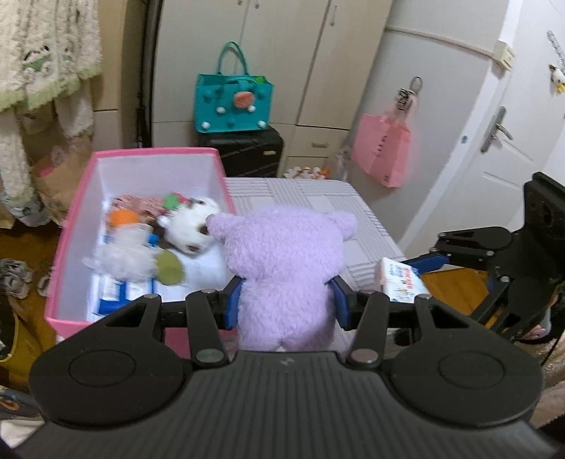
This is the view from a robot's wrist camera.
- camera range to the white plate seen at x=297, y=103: White plate not found
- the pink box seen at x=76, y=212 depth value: 9.6 inches
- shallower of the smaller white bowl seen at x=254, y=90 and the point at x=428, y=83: Not in view
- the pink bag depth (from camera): 43.0 inches
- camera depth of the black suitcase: 40.3 inches
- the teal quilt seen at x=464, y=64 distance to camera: Teal quilt not visible
